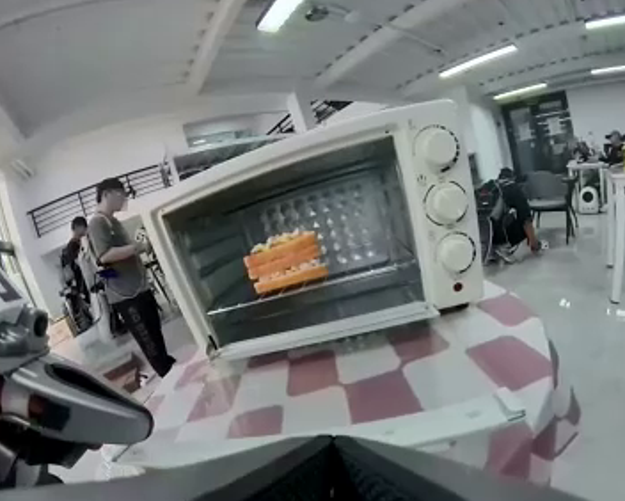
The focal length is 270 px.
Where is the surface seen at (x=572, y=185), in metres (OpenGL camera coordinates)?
(2.734, 0.846, -2.174)

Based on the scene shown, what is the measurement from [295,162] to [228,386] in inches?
11.78

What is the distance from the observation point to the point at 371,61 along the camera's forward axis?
3420 millimetres

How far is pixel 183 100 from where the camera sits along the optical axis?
3.028 metres

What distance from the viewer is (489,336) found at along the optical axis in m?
0.258

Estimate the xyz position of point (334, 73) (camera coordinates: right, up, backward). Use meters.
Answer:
(0.272, 2.492, -3.555)

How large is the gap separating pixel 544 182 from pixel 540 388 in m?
3.167

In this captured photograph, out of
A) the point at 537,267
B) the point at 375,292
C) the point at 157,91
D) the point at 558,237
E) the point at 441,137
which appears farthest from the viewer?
the point at 157,91

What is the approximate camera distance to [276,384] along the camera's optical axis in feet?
0.980

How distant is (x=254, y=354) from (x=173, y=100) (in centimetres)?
363.8

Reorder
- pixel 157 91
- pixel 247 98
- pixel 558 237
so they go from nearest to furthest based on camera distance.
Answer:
pixel 558 237 → pixel 157 91 → pixel 247 98

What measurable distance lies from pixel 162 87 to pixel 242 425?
12.481 feet

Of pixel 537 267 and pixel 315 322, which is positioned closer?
pixel 315 322

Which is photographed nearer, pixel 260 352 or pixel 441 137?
pixel 441 137

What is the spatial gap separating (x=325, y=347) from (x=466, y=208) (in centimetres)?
25.3

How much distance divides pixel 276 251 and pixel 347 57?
390.4 centimetres

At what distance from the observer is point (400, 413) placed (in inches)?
7.76

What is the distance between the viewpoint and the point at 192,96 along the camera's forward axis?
3.068 meters

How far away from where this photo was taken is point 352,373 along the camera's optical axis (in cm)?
27.4

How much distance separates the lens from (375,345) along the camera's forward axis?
31.8cm

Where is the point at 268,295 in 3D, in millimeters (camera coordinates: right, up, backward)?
(-64, -65, -386)

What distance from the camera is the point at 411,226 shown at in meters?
0.318

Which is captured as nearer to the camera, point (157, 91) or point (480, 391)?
point (480, 391)
